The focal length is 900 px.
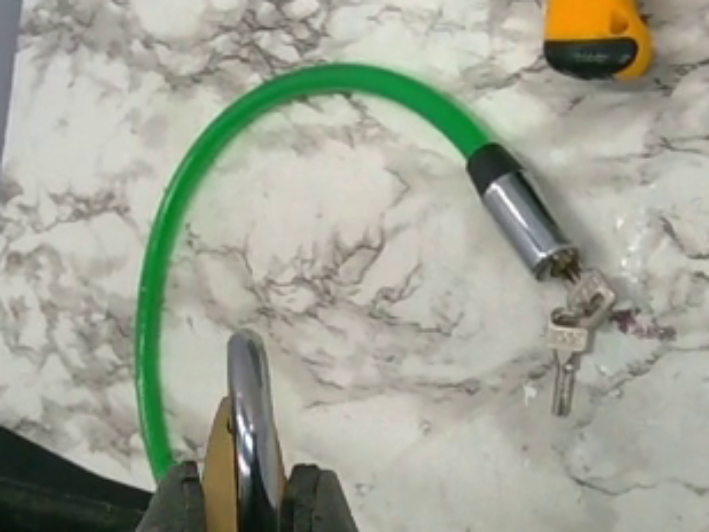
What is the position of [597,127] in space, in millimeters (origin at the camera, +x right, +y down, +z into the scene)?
(89, -50, 346)

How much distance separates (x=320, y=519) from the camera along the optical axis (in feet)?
0.38

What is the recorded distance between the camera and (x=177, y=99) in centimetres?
53.0

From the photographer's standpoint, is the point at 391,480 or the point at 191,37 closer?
the point at 391,480

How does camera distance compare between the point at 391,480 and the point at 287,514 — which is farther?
the point at 391,480

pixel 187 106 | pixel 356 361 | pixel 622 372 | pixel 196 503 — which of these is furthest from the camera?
pixel 187 106

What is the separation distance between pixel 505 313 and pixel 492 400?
0.04m

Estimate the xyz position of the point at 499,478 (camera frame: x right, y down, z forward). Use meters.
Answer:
(0.057, 0.084, 0.353)

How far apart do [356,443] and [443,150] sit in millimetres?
135

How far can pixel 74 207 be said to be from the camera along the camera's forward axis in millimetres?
599

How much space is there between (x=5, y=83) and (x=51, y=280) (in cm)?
20.9

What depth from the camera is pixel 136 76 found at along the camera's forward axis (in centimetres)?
56.3

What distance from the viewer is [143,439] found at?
1.652 ft

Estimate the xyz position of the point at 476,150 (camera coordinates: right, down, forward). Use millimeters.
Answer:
(48, -45, 368)

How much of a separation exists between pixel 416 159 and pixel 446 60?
4.3cm

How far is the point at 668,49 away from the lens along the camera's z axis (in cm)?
33.2

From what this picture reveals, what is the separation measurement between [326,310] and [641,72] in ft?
0.58

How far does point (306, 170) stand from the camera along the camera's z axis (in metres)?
0.45

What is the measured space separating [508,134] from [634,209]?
6.5 cm

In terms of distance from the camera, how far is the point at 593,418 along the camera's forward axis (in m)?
0.33

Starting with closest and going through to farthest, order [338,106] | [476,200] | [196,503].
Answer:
[196,503]
[476,200]
[338,106]

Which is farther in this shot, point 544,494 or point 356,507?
point 356,507

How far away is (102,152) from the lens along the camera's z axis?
58.3 centimetres
